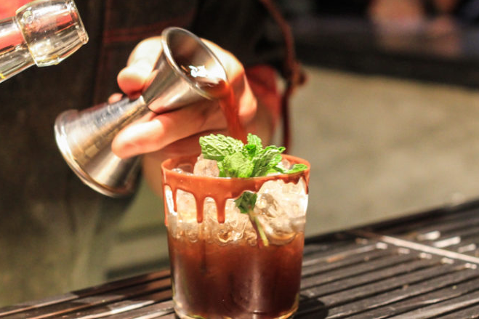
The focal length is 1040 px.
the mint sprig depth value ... 54.1 centimetres.
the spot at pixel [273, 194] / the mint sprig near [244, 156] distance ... 2.5 centimetres.
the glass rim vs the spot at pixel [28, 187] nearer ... The glass rim.
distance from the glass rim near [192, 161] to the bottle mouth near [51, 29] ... 10.8 centimetres.
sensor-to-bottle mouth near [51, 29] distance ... 55.4 centimetres.
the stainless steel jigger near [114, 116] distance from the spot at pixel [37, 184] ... 19.8 centimetres.
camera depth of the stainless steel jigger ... 59.0 centimetres.
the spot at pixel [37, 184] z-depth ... 77.1 centimetres.
